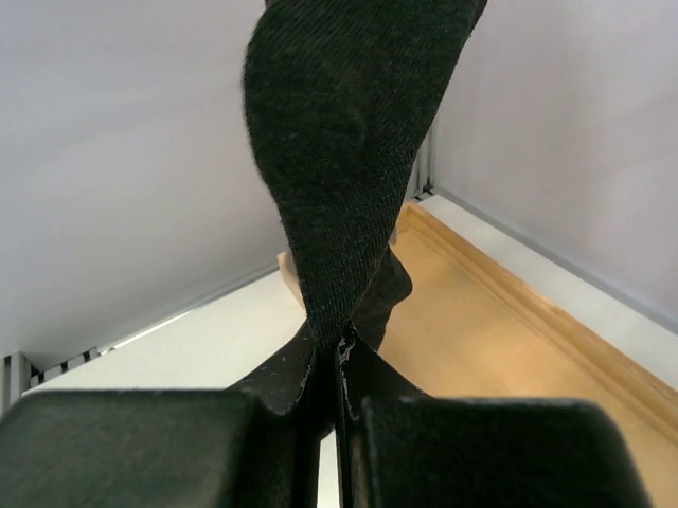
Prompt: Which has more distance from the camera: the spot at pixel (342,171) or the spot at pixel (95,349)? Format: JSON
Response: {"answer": "spot at pixel (95,349)"}

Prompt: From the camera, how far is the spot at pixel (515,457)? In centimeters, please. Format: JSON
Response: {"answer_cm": 3.1}

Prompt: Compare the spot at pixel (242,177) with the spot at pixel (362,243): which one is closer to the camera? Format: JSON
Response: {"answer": "spot at pixel (362,243)"}

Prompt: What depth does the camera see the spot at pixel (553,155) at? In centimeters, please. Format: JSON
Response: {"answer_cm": 57.4}

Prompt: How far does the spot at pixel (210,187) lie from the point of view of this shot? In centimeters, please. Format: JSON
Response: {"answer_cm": 60.3}

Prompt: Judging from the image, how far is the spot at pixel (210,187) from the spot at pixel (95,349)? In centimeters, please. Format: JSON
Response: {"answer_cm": 28.5}

